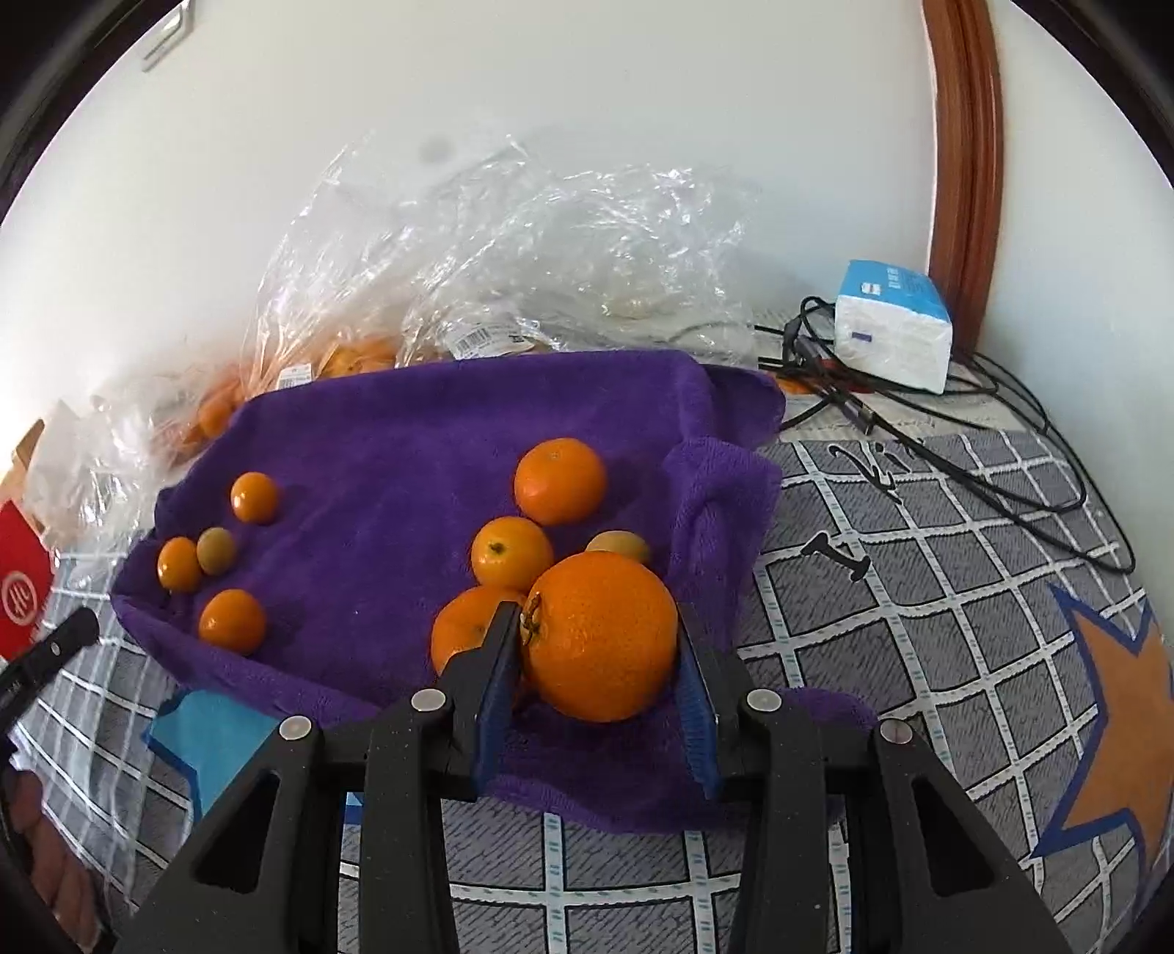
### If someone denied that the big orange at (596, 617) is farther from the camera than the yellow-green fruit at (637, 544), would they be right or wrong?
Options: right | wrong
right

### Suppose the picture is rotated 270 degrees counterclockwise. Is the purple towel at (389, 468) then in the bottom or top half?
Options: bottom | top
top

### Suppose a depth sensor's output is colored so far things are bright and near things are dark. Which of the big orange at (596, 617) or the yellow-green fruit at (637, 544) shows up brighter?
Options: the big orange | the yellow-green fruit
the yellow-green fruit

